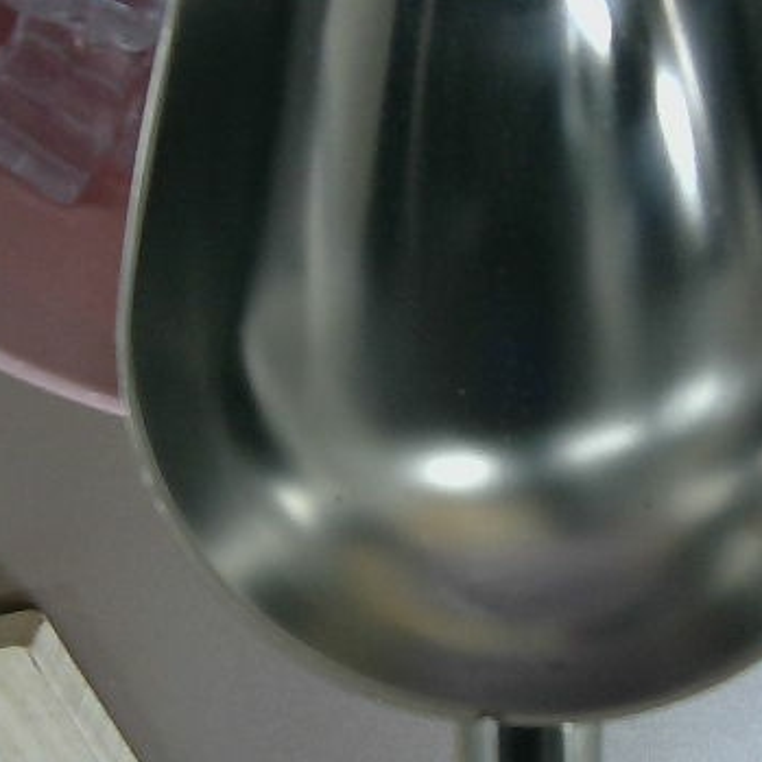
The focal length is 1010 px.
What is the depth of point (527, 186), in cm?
14.6
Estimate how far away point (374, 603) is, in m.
0.126
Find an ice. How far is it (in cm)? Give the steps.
Position in the image: (53, 99)
Edges: (22, 179), (79, 38)
Size in the image = sqrt((79 - 22)^2 + (179 - 38)^2) = 152 px
True size ≈ 2.6 cm
Depth = focal length * true size / size in the image = 1010 * 2.6 / 152 = 17.3 cm
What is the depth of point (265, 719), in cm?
34.7
